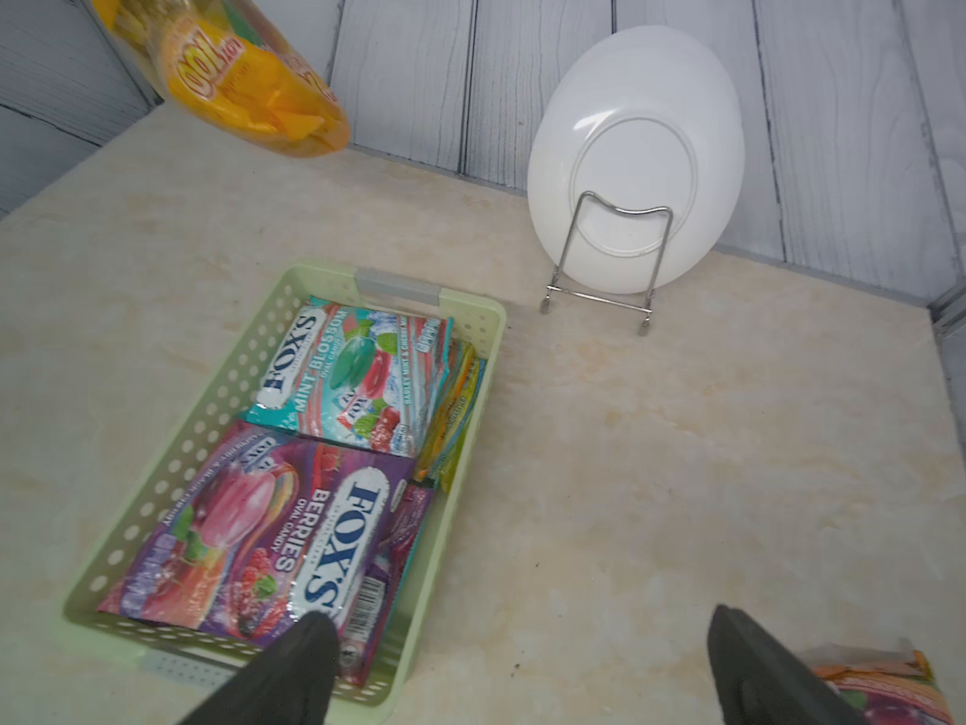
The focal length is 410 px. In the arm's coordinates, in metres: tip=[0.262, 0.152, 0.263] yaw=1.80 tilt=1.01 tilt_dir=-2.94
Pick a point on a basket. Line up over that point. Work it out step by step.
Basket: pixel (124, 640)
Going straight down, the gripper lands at: (507, 640)
Error right in the picture: about -0.218 m
Error up in the picture: about -0.005 m
Picture right, in the arm's axes = (cos(yaw), sin(yaw)) = (cos(1.80), sin(1.80)) = (-0.227, 0.974)
Picture up, in the arm's axes = (-sin(yaw), cos(yaw)) = (-0.974, -0.227)
Move = error right * picture right + error up * picture up = -0.218 * (-0.227, 0.974) + (-0.005) * (-0.974, -0.227) = (0.054, -0.211) m
Target = tip + move = (0.262, 0.152) + (0.054, -0.211) = (0.316, -0.059) m
Length of the move = sqrt(0.054^2 + (-0.211)^2) = 0.218 m
Lined up before the move (within 0.02 m)? 0.218 >= 0.02, so no
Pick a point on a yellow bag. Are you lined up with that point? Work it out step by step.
Yellow bag: pixel (216, 58)
Going straight down, the gripper lands at: (507, 640)
Error right in the picture: about -0.204 m
Error up in the picture: about 0.300 m
Picture right, in the arm's axes = (cos(yaw), sin(yaw)) = (cos(1.80), sin(1.80)) = (-0.227, 0.974)
Picture up, in the arm's axes = (-sin(yaw), cos(yaw)) = (-0.974, -0.227)
Move = error right * picture right + error up * picture up = -0.204 * (-0.227, 0.974) + 0.300 * (-0.974, -0.227) = (-0.246, -0.267) m
Target = tip + move = (0.262, 0.152) + (-0.246, -0.267) = (0.016, -0.115) m
Length of the move = sqrt((-0.246)^2 + (-0.267)^2) = 0.363 m
Lined up (within 0.02 m)? 0.363 >= 0.02, so no
